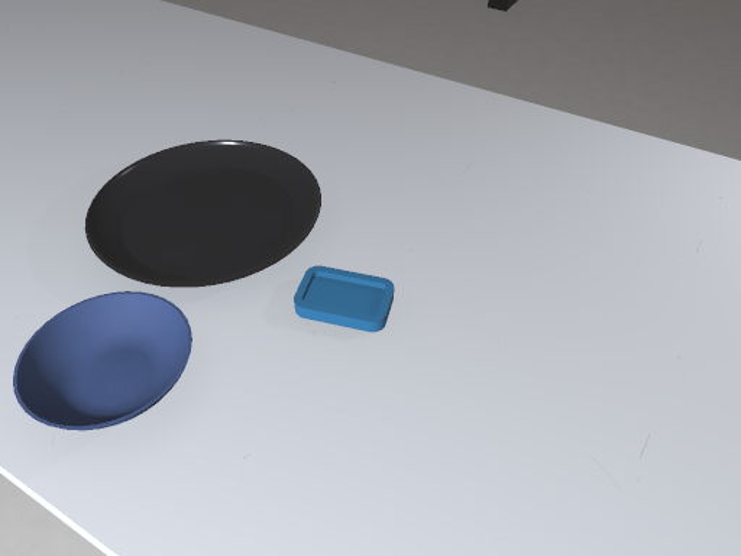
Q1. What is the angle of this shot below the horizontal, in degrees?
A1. About 46°.

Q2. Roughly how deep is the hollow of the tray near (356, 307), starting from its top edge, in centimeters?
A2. About 0.8 centimetres.

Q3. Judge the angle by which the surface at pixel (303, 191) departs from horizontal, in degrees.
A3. About 26°.

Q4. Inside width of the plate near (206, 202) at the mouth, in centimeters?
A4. About 27.1 centimetres.

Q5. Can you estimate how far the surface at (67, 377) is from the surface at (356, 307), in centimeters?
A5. About 28.2 centimetres.

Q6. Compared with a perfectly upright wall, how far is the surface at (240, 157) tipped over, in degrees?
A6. About 63°.

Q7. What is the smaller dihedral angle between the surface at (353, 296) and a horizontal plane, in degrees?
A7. About 0°.

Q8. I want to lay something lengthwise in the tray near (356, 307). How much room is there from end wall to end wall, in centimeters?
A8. About 8.1 centimetres.

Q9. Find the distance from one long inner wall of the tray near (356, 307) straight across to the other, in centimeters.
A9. About 4.6 centimetres.

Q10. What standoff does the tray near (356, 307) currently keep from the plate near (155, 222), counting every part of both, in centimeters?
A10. About 2.8 centimetres.

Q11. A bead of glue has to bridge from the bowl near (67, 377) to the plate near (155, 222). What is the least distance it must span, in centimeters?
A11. About 2.5 centimetres.

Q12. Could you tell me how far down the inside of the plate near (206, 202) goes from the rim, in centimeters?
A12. About 2.1 centimetres.

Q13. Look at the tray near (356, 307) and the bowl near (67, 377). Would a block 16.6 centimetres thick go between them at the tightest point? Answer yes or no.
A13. No.

